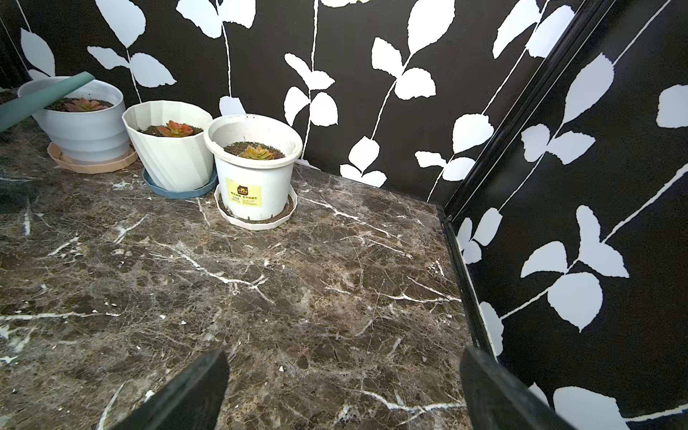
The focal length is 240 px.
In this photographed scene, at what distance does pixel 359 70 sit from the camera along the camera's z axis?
54.9 centimetres

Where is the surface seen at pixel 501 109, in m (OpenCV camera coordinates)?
(0.379, -0.245, 0.568)

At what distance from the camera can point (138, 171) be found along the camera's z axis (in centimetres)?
50.2

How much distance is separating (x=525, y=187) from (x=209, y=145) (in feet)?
2.032

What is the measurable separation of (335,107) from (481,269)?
1.682 ft

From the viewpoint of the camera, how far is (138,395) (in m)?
0.272

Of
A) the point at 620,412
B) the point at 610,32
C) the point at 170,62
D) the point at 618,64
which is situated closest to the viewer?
the point at 620,412

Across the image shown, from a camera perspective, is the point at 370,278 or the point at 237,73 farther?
the point at 237,73

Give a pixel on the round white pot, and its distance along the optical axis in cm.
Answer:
(79,127), 40.7 cm

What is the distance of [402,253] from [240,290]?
1.103 feet

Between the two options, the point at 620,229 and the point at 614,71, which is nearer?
the point at 620,229

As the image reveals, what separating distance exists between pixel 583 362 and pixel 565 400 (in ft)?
0.198

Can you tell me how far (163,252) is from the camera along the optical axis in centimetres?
39.5

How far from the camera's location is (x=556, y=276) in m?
0.407

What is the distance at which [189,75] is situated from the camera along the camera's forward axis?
0.592m

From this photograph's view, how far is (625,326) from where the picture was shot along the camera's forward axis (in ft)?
1.007

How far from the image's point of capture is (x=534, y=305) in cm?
43.2

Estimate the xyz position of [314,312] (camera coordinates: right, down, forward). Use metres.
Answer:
(-0.043, 0.139, 0.393)
